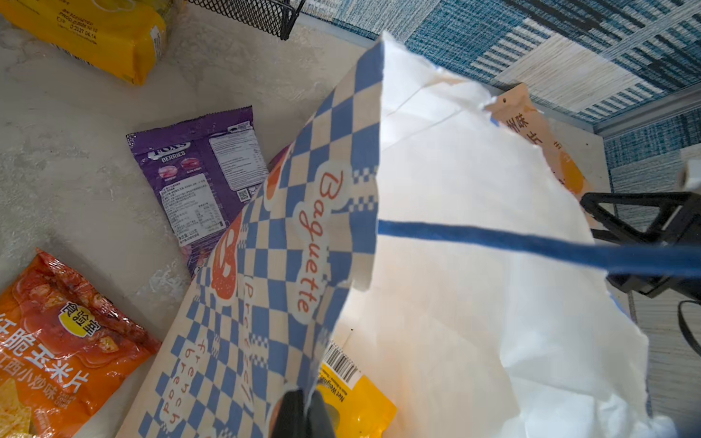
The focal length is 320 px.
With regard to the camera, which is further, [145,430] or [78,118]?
[78,118]

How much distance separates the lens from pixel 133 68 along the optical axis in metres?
0.289

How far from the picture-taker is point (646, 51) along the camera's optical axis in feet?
2.066

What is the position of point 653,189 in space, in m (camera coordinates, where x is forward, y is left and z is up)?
(0.767, -0.616, 0.056)

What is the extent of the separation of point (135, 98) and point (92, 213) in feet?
0.416

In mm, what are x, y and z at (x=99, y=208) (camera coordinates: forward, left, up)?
(282, 250, 10)

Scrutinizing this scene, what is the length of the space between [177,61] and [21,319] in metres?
0.289

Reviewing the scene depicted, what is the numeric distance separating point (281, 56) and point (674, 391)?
90.3cm

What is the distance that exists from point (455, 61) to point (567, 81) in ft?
0.788

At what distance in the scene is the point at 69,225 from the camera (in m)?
0.267

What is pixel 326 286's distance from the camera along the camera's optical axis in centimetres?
9.7

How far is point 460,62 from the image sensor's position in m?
0.616

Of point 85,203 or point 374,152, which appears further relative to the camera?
point 85,203

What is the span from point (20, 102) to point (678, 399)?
1098mm

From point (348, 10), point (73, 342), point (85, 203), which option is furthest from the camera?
point (348, 10)

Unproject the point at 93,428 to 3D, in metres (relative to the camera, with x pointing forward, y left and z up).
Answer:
(0.248, 0.230, -0.176)

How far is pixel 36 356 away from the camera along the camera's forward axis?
0.216 m

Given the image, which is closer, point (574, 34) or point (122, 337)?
point (122, 337)

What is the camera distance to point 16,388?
8.02 inches

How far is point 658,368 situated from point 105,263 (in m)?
0.968

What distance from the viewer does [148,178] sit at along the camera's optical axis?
0.297 meters

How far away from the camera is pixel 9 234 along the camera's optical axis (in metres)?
0.243

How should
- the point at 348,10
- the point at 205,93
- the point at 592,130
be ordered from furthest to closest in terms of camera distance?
the point at 592,130 > the point at 348,10 > the point at 205,93
